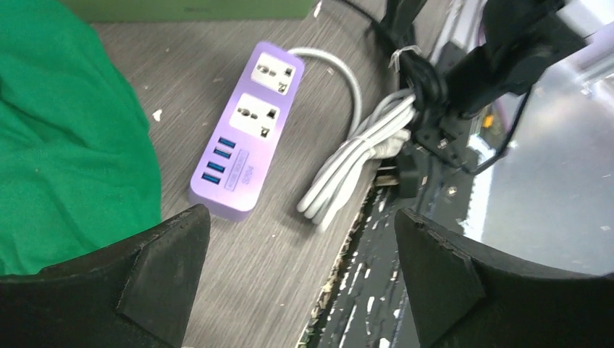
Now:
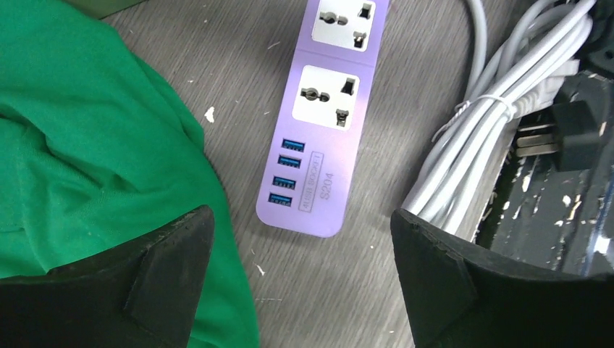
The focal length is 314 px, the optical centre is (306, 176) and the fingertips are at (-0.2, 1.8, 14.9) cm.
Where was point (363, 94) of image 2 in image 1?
[281, 121]
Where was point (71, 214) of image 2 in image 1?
[22, 152]
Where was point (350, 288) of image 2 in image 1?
[252, 266]
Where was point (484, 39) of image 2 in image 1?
[359, 110]
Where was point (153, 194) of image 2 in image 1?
[104, 154]
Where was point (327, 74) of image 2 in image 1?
[258, 102]
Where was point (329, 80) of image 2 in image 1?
[259, 106]
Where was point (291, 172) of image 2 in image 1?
[222, 161]
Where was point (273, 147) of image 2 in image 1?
[211, 141]
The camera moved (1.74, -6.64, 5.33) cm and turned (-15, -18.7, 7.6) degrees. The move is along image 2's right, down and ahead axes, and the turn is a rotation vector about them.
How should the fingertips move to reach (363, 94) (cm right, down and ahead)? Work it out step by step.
Match in image 1: (281, 121)
Lens distortion: small
With the camera's turn undone = (281, 121) rotated by (15, 18.7, -7.6) degrees = (374, 24)
Shift in y = 24 - 94 = -70 px
Pixels from centre = 24 - 176 = -152 px
Depth = (focal length · move down - pixels from centre · move ahead) / shift = (314 · (-6.64) - (-152) · 5.33) / (-70) = (-2084.96 - (-810.16)) / (-70) = -1274.8 / (-70) = 18.2 cm
Right of the camera = (x - centre x) · depth / focal length = (363 - 306) · 18.2 / 314 = 3.3 cm
Down from the camera = (y - centre y) · depth / focal length = (94 - 176) · 18.2 / 314 = -4.8 cm
Offset = (right, down, depth) - fingertips = (3.3, -4.8, 18.2) - (-0.2, 1.8, 14.9) = (3.5, -6.6, 3.3) cm
Between the fingers? no
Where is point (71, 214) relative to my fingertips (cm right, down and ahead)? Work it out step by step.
Match in image 1: (22, 152)
Lens distortion: small
With the camera's turn undone = (22, 152) rotated by (15, 18.7, -7.6) degrees = (158, 105)
Shift in y = 105 - 214 = -109 px
Pixels from centre = 105 - 176 = -71 px
Depth = (focal length · move down - pixels from centre · move ahead) / shift = (314 · (-6.64) - (-71) · 5.33) / (-109) = (-2084.96 - (-378.43)) / (-109) = -1706.53 / (-109) = 15.7 cm
Right of the camera ≈ -12.0 cm
Down from the camera ≈ 1.9 cm
Offset = (right, down, depth) - fingertips = (-12.0, 1.9, 15.7) - (-0.2, 1.8, 14.9) = (-11.8, 0.1, 0.8) cm
Between the fingers? no
